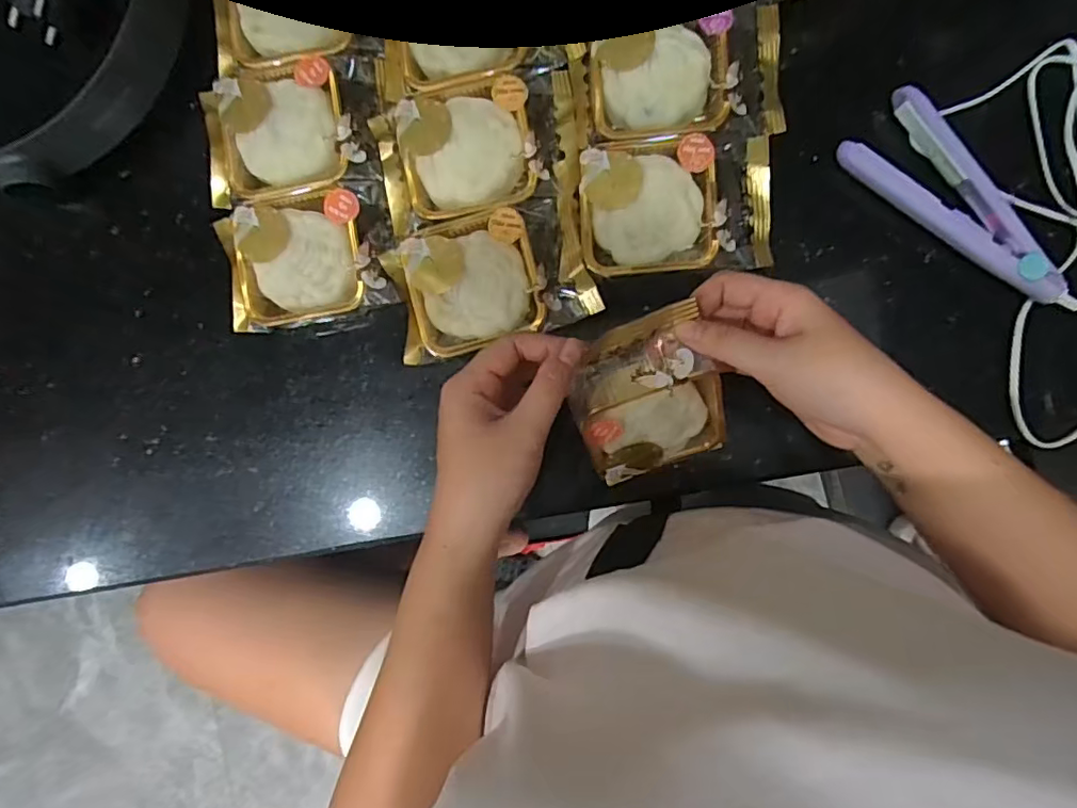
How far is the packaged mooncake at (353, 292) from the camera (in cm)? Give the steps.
Edges: (232, 317), (393, 285)
Physical span ≈ 12.0 cm
Span in pixels = √((393 − 232)² + (317 − 285)²) = 164 px
Focal length ≈ 610 px
Distance = focal length × physical span / span in pixels = 610 × 12.0 / 164 = 44.6 cm
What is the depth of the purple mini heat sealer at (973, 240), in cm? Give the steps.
Edges: (893, 111), (1066, 286)
Physical span ≈ 16.4 cm
Span in pixels = √((1066 − 893)² + (286 − 111)²) = 246 px
Distance = focal length × physical span / span in pixels = 610 × 16.4 / 246 = 40.7 cm
